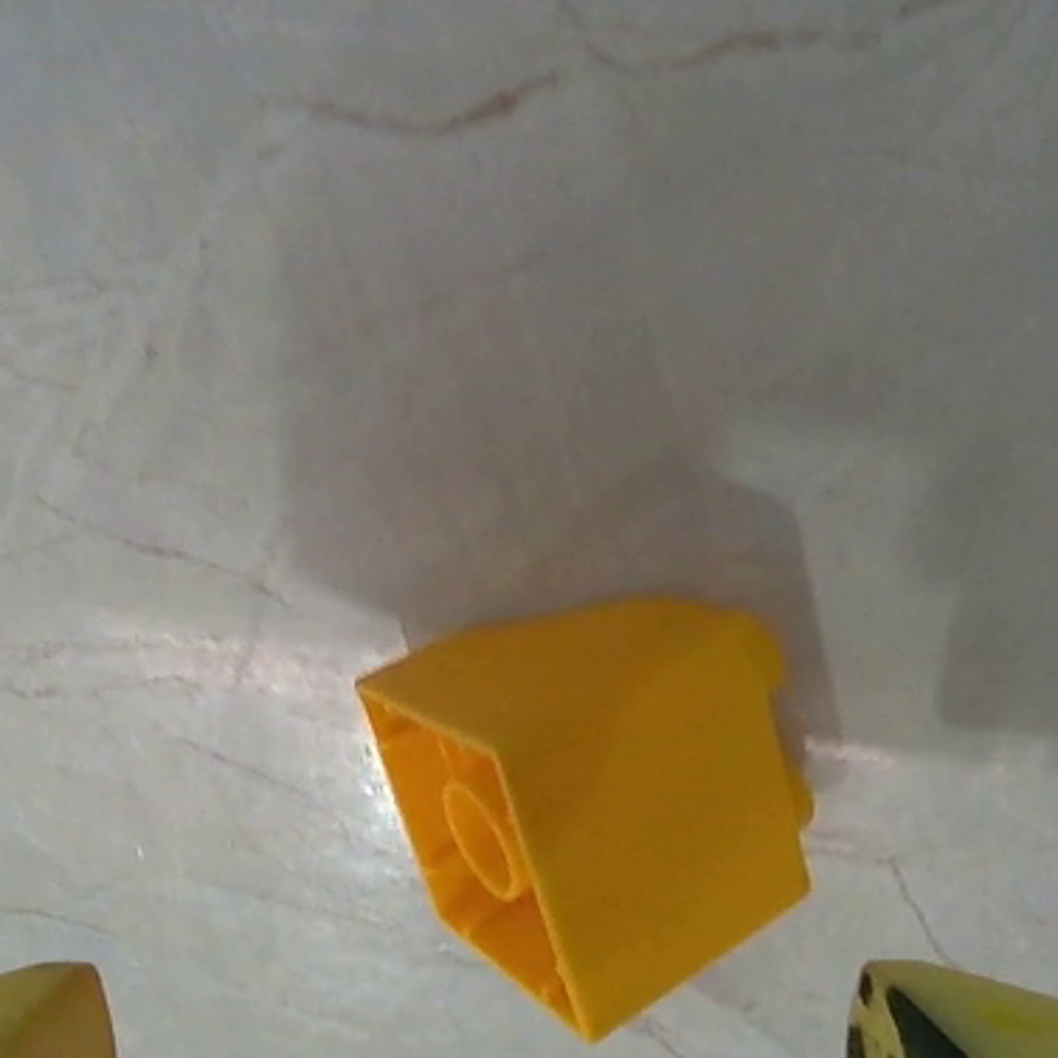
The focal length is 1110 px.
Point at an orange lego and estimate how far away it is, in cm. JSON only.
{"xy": [600, 794], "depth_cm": 9.8}
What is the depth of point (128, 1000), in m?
0.15
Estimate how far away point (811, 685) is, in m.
0.12
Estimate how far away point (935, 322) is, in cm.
10.2
